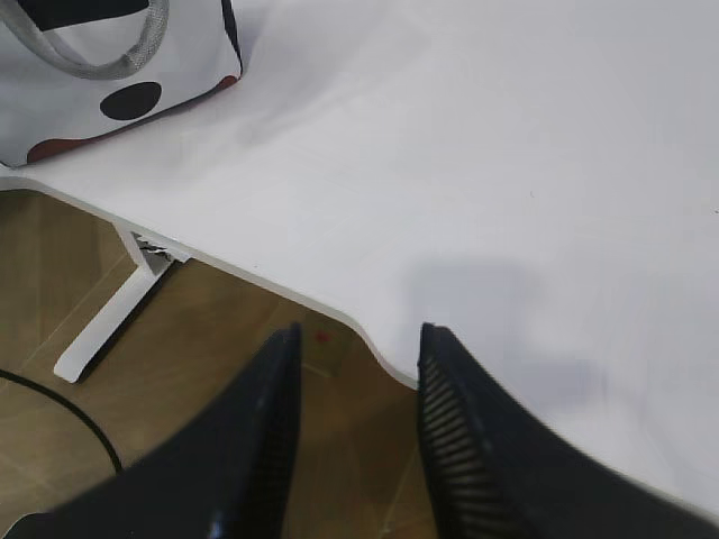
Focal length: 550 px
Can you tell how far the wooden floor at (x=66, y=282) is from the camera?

roughly 140.9 cm

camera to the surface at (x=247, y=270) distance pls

roughly 43.1 cm

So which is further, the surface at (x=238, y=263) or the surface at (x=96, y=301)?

the surface at (x=96, y=301)

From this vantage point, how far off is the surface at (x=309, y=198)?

roughly 47.6 cm

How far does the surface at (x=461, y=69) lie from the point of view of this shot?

roughly 58.1 cm

